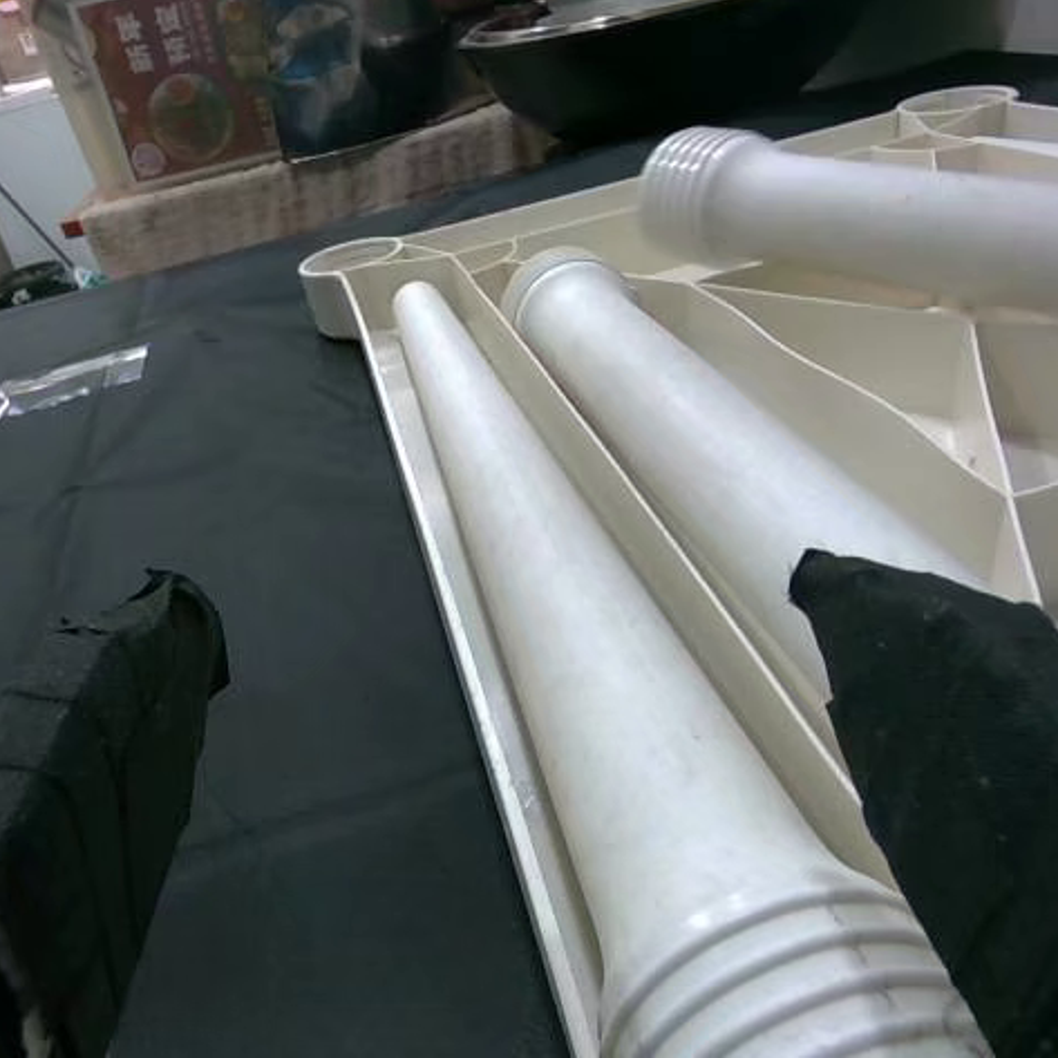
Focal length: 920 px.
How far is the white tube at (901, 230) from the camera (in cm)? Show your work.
Real size ≈ 3.5 cm
Edge pixels: (893, 282), (911, 167)
Apparent size = √((911 - 893)² + (282 - 167)²) = 116 px
Distance = focal length · real size / apparent size = 920 · 3.5 / 116 = 27.8 cm
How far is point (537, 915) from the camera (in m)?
0.143
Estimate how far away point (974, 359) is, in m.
0.251
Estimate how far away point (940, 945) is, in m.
0.078
